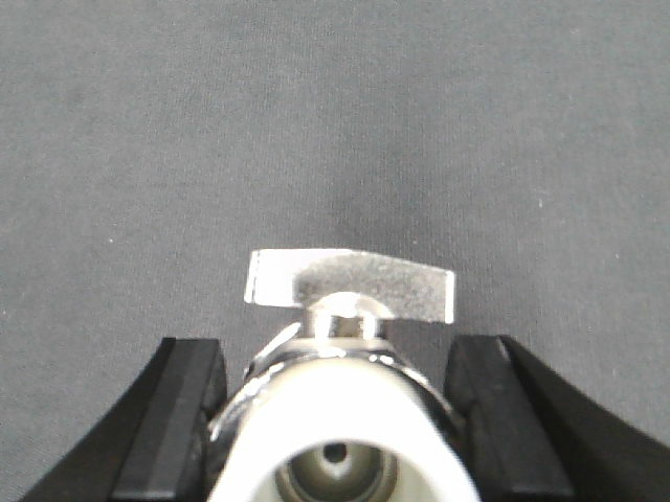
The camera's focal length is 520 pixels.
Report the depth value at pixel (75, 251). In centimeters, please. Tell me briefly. 33.4 cm from the camera.
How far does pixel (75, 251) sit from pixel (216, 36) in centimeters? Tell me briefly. It comes to 18.4 cm.
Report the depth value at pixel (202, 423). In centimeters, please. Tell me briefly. Roughly 8.8 cm from the viewpoint.
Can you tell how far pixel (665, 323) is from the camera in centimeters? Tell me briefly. 27.6 cm, roughly.
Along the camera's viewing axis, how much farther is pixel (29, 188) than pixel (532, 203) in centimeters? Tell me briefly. That's about 4.8 cm.
